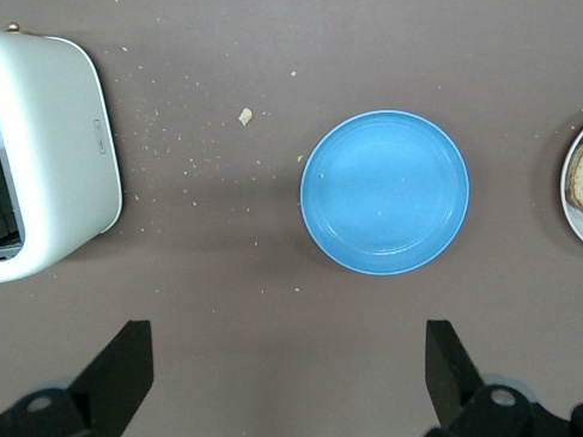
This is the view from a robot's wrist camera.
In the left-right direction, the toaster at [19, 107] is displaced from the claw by 242 millimetres left.
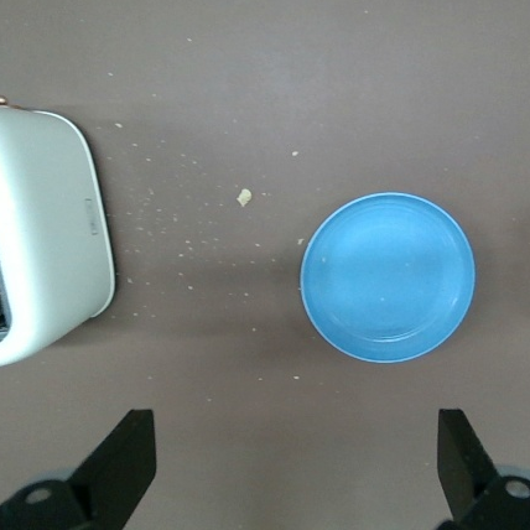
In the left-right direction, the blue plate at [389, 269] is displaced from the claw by 81 millimetres right.
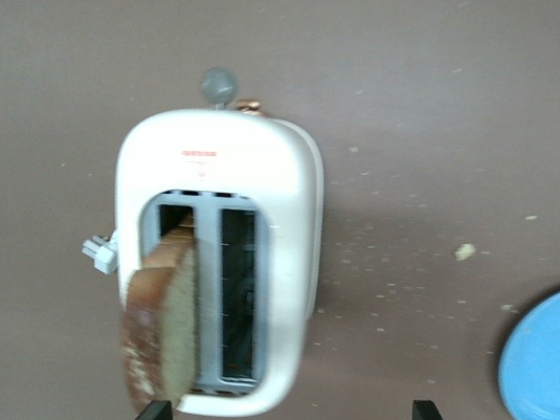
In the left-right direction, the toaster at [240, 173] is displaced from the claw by 40 millimetres left.
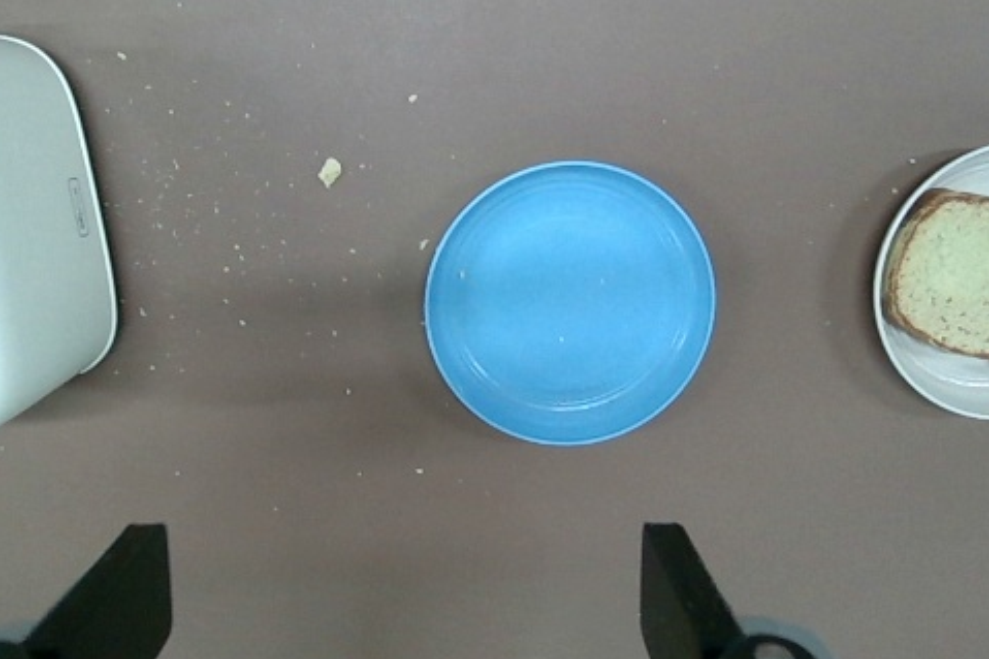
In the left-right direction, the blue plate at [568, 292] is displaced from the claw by 87 millimetres right.
